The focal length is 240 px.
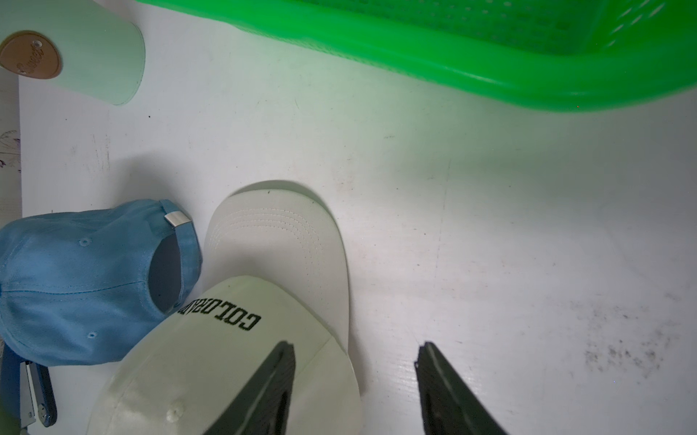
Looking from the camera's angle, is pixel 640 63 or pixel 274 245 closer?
pixel 640 63

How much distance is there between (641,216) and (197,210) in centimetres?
37.2

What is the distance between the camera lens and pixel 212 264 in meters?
0.263

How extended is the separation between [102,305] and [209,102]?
211 mm

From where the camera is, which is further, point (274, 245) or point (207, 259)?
point (207, 259)

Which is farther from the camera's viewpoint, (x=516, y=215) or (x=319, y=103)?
(x=319, y=103)

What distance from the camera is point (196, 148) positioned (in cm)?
28.1

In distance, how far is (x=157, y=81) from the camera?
0.308 m

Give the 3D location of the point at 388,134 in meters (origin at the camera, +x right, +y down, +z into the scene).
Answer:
(0.030, -0.061, 0.197)

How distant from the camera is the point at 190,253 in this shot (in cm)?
27.0

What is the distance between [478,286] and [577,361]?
6.8 centimetres

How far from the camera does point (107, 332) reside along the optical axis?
225 mm

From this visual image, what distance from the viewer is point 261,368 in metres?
0.078

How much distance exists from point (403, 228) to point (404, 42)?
0.400 feet

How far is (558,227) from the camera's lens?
0.513 ft

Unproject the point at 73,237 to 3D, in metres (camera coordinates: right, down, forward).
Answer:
(-0.243, 0.018, 0.214)

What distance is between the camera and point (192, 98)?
284 millimetres

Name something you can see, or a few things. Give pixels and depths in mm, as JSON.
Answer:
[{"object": "silver clasp", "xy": [177, 219], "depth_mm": 275}]
